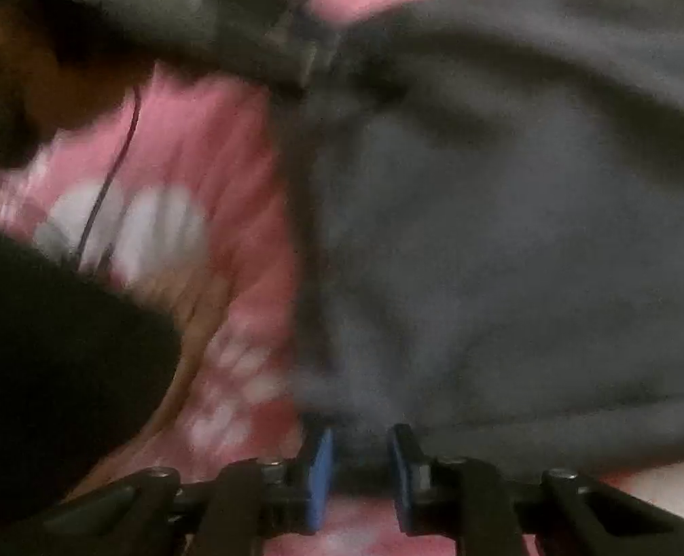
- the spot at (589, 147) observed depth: 18.7cm
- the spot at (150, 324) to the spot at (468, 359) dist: 16.3cm
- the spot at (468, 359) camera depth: 17.0cm
